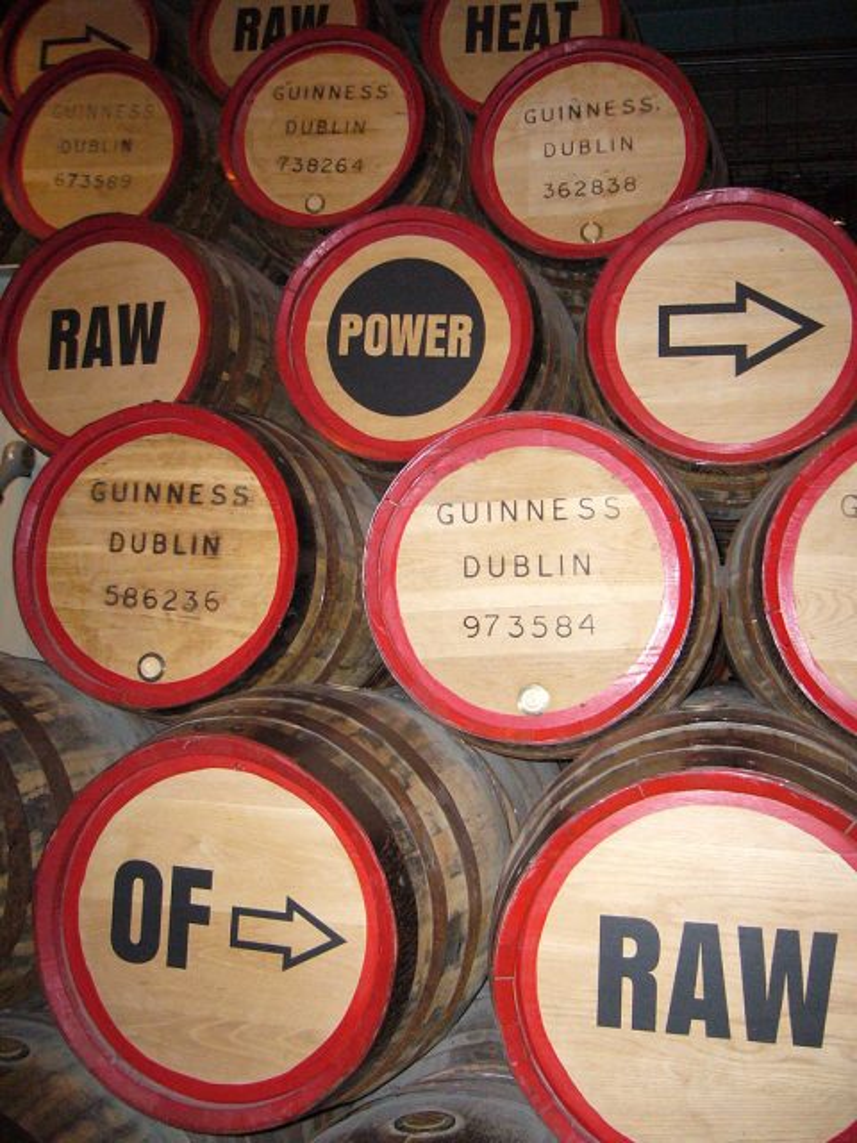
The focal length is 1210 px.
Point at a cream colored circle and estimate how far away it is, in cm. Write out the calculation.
Pixel: (220, 974)
Opposite edges: (213, 770), (241, 1081)
Size in pixels = √((241 − 213)² + (1081 − 770)²) = 312 px
True size ≈ 47.5 cm
Distance = focal length × true size ÷ size in pixels = 1210 × 47.5 ÷ 312 = 184.2 cm
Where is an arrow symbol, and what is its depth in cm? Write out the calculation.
Pixel: (720, 317)
Opposite edges: (657, 333), (822, 325)
Size in pixels = √((822 − 657)² + (333 − 325)²) = 165 px
True size ≈ 29.3 cm
Distance = focal length × true size ÷ size in pixels = 1210 × 29.3 ÷ 165 = 214.9 cm
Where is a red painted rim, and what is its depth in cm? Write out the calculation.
Pixel: (84, 992)
Opposite edges: (127, 756), (274, 1124)
Size in pixels = √((274 − 127)² + (1124 − 756)²) = 396 px
True size ≈ 60.6 cm
Distance = focal length × true size ÷ size in pixels = 1210 × 60.6 ÷ 396 = 185.2 cm
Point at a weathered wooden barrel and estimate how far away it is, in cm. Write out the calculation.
Pixel: (272, 904)
Opposite edges: (72, 1043), (486, 761)
Size in pixels = √((486 − 72)² + (1043 − 761)²) = 501 px
True size ≈ 77.1 cm
Distance = focal length × true size ÷ size in pixels = 1210 × 77.1 ÷ 501 = 186.2 cm
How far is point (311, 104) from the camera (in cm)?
270.6
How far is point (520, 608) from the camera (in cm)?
197.2
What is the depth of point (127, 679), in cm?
212.5
